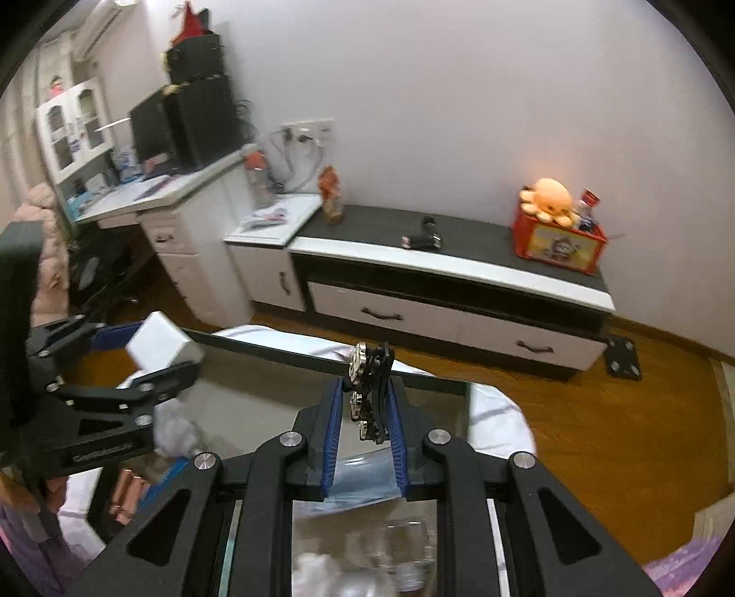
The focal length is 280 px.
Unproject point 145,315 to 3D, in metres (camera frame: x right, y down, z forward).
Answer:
(-1.372, 0.003, 1.410)

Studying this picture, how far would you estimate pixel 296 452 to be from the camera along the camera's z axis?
0.237ft

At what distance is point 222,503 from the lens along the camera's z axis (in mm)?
59

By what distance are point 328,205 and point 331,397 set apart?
1.026 metres

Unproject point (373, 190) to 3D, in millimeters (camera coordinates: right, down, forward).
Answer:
(47, -513, 1089)

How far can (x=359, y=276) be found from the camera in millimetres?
994

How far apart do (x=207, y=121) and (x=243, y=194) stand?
1.225ft

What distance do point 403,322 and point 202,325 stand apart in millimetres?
1020

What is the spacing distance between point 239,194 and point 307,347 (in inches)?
40.54

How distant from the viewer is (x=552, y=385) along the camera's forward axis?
0.933 meters

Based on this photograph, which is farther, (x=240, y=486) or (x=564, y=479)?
(x=564, y=479)

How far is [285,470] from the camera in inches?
2.67

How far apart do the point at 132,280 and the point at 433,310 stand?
84.84 inches

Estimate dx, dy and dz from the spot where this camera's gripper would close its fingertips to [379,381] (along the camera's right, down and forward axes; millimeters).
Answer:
(6, -8, -10)

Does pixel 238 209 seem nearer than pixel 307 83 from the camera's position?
No

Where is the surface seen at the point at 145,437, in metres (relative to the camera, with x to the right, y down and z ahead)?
(-0.104, 0.059, 0.097)

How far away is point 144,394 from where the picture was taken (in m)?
0.115

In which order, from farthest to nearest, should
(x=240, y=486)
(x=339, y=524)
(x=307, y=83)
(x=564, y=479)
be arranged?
1. (x=307, y=83)
2. (x=564, y=479)
3. (x=339, y=524)
4. (x=240, y=486)

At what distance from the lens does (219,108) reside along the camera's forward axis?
79.8 centimetres

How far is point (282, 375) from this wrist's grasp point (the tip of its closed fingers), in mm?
132

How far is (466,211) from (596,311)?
632 mm

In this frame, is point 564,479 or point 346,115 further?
point 346,115

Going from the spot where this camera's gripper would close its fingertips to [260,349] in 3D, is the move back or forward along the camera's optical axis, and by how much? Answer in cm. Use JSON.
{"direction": "forward", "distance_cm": 9.8}

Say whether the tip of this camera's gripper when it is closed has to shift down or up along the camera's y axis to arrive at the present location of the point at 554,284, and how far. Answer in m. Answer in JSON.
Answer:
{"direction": "up", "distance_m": 0.136}

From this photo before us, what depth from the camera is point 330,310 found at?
45.25 inches

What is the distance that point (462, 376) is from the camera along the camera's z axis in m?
1.027

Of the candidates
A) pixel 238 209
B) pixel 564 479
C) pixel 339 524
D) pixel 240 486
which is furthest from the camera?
pixel 238 209
